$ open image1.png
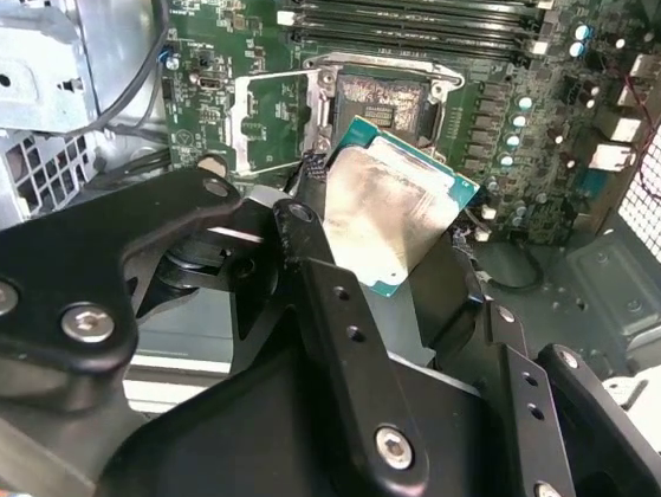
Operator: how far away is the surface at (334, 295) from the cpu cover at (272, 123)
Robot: about 25.4 cm
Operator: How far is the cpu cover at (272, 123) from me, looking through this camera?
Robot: about 31.9 cm
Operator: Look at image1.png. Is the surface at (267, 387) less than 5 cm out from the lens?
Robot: no
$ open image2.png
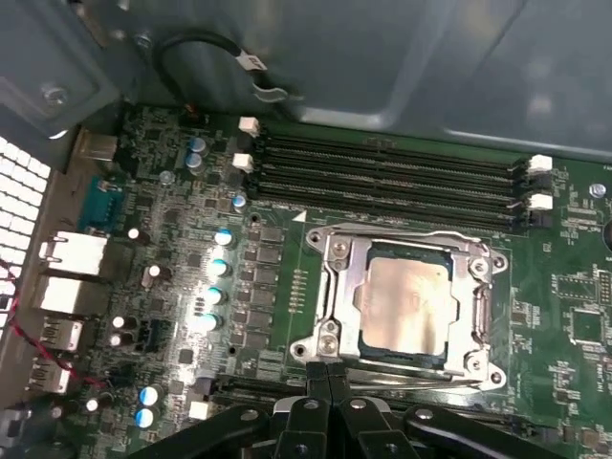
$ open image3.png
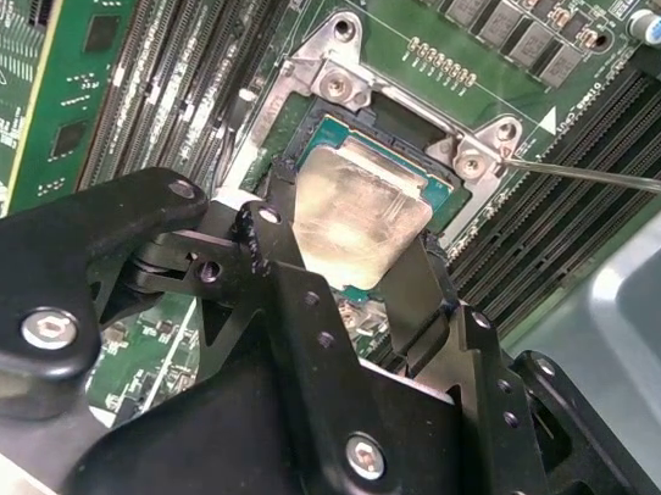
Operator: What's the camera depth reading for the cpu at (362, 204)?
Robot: about 14.4 cm
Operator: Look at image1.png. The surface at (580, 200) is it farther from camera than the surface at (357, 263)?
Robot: yes
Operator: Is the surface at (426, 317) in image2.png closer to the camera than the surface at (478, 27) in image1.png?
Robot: yes
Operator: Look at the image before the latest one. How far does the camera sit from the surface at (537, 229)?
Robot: about 19.6 cm
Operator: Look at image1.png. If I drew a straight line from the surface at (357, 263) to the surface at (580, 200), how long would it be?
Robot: about 25.0 cm
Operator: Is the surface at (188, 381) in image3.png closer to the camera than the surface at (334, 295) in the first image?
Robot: no
